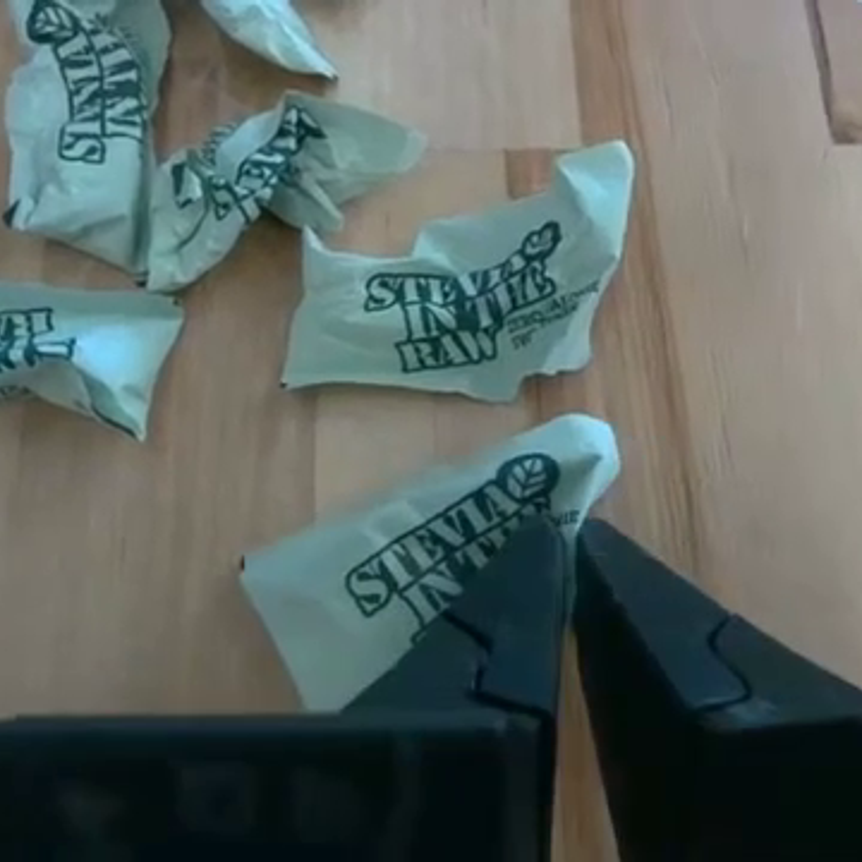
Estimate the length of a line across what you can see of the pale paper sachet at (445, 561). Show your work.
Real size ≈ 5.0 cm
Endpoints: (273, 640), (604, 489)
Apparent size = √((604 - 273)² + (640 - 489)²) = 364 px
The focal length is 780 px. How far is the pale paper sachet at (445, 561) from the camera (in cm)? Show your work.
Depth = focal length · real size / apparent size = 780 · 5.0 / 364 = 10.7 cm
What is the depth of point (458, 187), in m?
0.128
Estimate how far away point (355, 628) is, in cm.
10.5
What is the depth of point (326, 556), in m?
0.107
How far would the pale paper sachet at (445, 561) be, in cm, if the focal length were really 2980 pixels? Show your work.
Depth = focal length · real size / apparent size = 2980 · 5.0 / 364 = 40.9 cm
